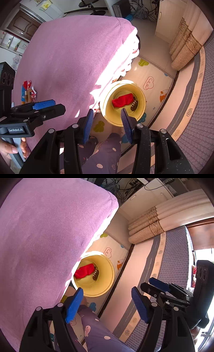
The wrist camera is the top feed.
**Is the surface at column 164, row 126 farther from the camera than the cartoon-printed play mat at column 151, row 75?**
No

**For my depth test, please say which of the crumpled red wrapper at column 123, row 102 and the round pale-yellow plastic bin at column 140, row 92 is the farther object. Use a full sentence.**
Between the round pale-yellow plastic bin at column 140, row 92 and the crumpled red wrapper at column 123, row 102, the one that lies farther from the camera is the crumpled red wrapper.

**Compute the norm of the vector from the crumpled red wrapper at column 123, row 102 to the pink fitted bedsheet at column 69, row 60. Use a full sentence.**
The crumpled red wrapper at column 123, row 102 and the pink fitted bedsheet at column 69, row 60 sit about 0.550 meters from each other.

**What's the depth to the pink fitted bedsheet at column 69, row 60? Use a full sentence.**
From the viewpoint of this photo, the pink fitted bedsheet at column 69, row 60 is 0.312 meters away.

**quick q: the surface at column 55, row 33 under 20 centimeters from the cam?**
No

